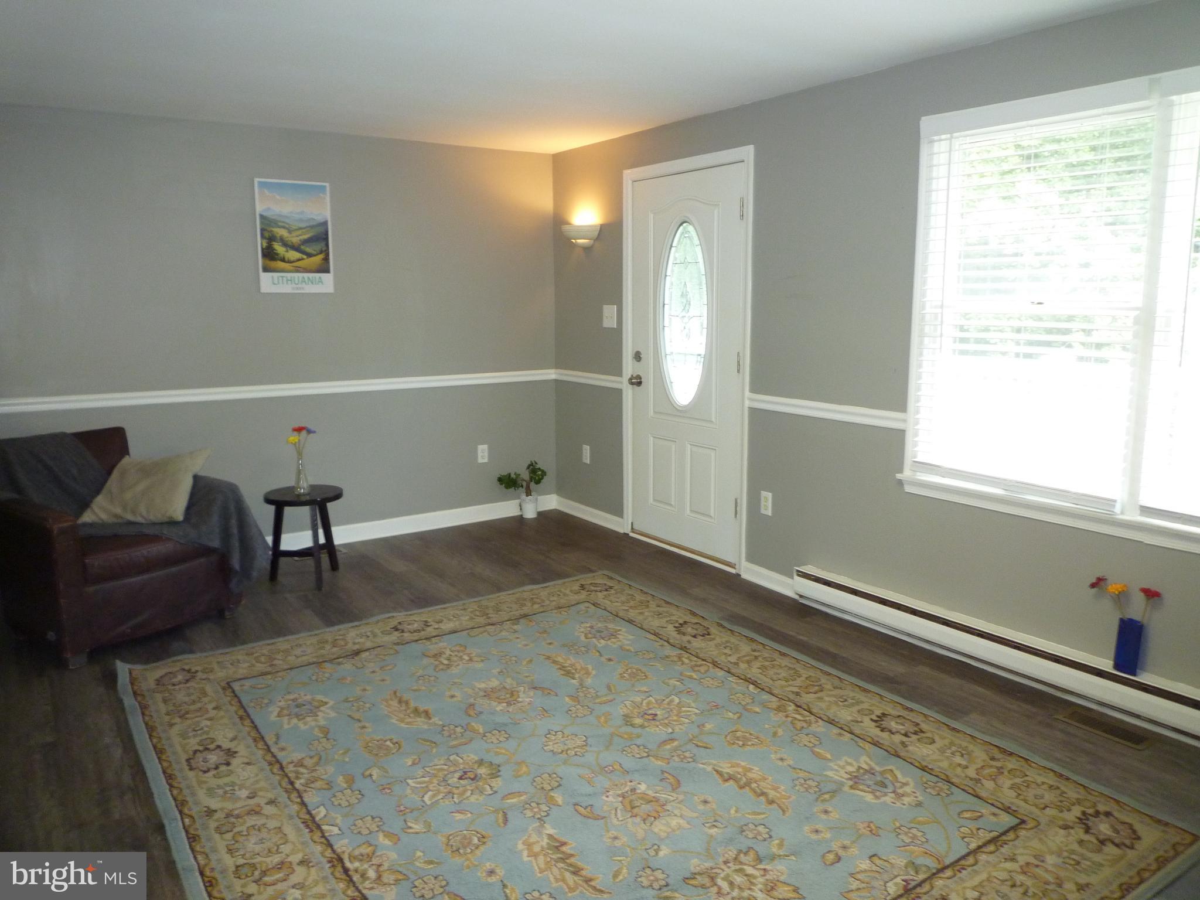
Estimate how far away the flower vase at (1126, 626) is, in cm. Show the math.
Opposite edges: (1125, 583), (1125, 675)
Real span: about 30.6 cm
Apparent span = 675 - 583 = 92 px
Focal length: about 870 px
Depth = focal length * real span / apparent span = 870 * 30.6 / 92 = 289.4 cm
